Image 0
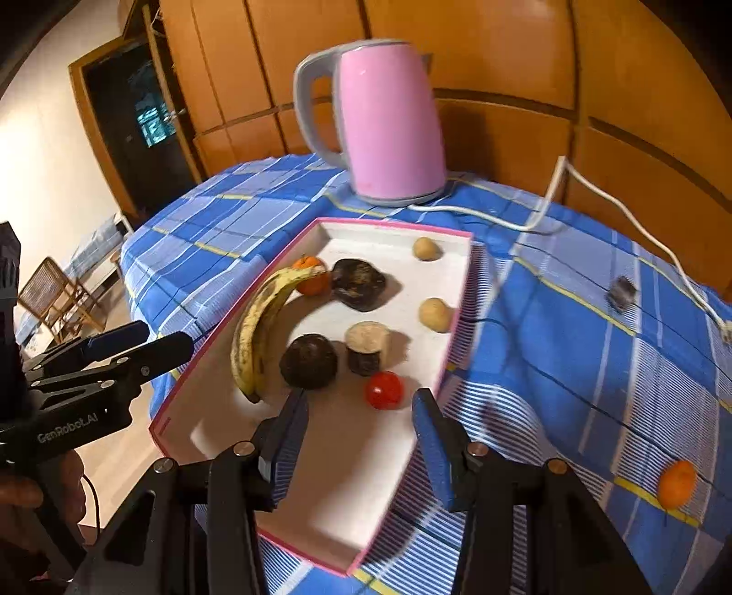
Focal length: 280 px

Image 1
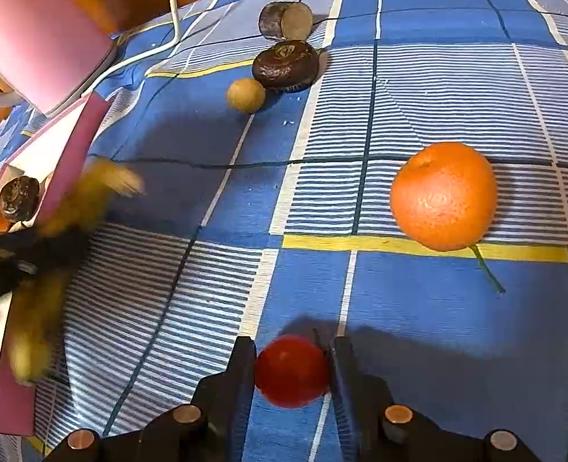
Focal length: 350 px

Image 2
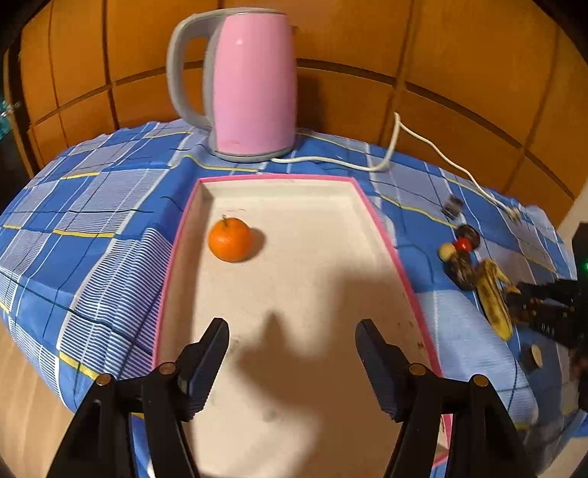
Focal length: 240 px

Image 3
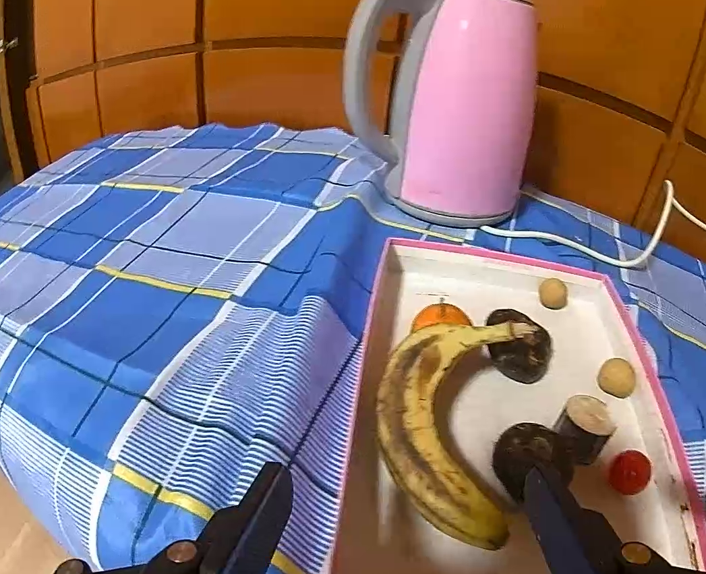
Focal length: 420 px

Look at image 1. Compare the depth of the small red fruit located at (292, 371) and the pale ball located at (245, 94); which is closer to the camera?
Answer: the small red fruit
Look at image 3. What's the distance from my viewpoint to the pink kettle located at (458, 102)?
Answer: approx. 0.336 meters
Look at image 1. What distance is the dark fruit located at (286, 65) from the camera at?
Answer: approx. 0.204 meters
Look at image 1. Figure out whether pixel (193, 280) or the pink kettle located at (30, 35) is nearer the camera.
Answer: pixel (193, 280)
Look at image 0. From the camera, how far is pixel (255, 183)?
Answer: approx. 0.605 meters
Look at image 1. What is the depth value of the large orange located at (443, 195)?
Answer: approx. 0.108 meters
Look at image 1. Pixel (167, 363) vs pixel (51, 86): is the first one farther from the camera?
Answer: no
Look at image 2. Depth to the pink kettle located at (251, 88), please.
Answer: approx. 0.266 meters
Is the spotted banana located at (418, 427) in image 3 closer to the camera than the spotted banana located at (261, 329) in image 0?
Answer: yes
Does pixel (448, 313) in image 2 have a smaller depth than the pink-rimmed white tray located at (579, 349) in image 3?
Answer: yes
